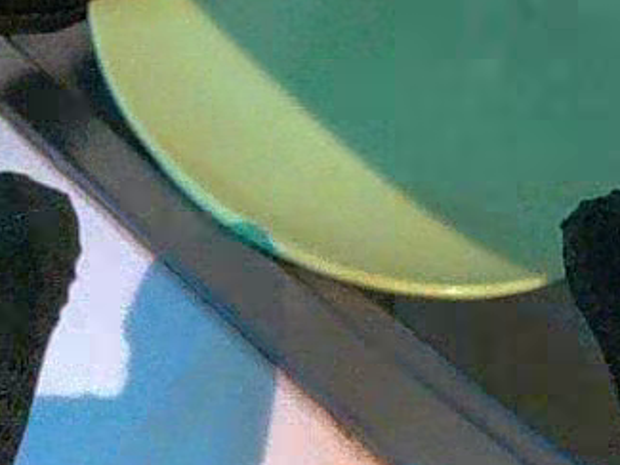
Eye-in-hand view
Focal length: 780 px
Is the spot at 144,385 out past 30 centimeters from the camera? Write 1 for yes and 0 for no.
Answer: 0
What's the camera's distance to the spot at 184,338? Use cm.
Answer: Roughly 18 centimeters.
Can you tell me whether the spot at 485,117 or the spot at 153,302 is closer to the camera?
Answer: The spot at 153,302.
Report the depth value at the spot at 367,279. Use cm.
Answer: Roughly 19 centimeters.
I'd like the distance from the camera to the spot at 271,422. Use cm.
Answer: Roughly 17 centimeters.
Tell me how far into the scene the spot at 168,69 sits, measured from the camera. Use cm.
Answer: Roughly 24 centimeters.
